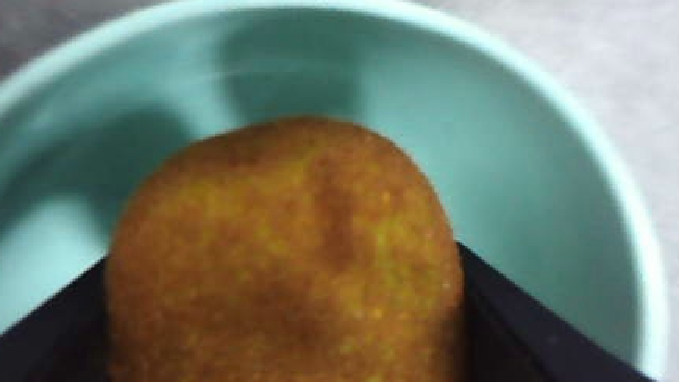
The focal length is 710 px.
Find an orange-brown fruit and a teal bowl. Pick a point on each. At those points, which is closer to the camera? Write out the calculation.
Orange-brown fruit: pixel (283, 275), depth ≈ 8.7 cm
Teal bowl: pixel (13, 201), depth ≈ 12.9 cm
Depths: 8.7 < 12.9
Closer: orange-brown fruit
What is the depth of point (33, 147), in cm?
12.5
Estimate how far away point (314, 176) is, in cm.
9.5
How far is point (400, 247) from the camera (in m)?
0.091
